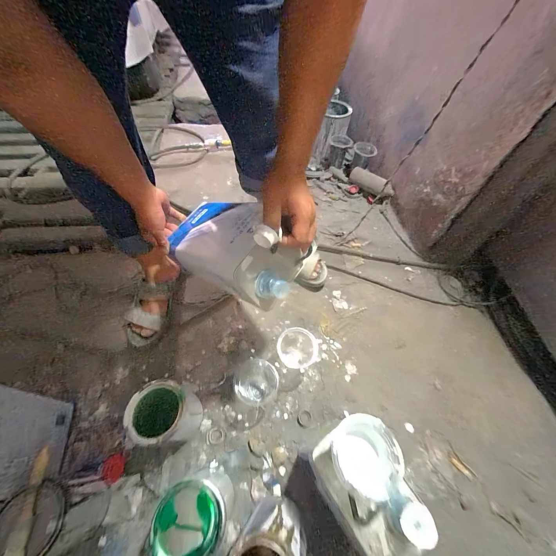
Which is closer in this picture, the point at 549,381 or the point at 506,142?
the point at 506,142

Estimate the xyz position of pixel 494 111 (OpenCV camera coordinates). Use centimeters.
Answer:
(51.0, -39.4, 58.2)

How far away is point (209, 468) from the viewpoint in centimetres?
50.7

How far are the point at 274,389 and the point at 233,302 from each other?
25.8 centimetres

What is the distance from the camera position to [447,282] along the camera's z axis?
0.833 meters

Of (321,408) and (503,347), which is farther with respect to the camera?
(503,347)

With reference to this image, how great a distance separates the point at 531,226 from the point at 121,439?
1050mm

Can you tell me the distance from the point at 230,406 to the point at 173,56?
105.83 inches

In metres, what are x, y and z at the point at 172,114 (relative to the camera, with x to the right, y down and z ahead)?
(-0.694, -1.079, 1.631)

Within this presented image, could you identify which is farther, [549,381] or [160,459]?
[549,381]

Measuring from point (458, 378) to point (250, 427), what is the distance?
22.05 inches

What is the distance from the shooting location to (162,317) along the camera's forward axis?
65.1 cm

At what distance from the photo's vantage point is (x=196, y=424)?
550 mm

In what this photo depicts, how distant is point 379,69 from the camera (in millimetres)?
918

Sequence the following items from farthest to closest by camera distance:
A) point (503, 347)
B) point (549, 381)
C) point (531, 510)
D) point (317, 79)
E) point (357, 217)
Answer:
point (357, 217) → point (503, 347) → point (549, 381) → point (531, 510) → point (317, 79)

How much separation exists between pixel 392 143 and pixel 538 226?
589 mm

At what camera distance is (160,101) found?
5.143ft

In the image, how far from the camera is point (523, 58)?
0.513 metres

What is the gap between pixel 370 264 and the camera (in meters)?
0.844

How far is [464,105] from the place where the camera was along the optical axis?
2.135ft

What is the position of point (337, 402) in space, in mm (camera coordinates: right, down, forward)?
(141, 296, 587)

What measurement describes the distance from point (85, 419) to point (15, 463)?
12.5 cm

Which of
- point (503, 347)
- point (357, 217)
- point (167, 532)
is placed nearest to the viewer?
point (167, 532)
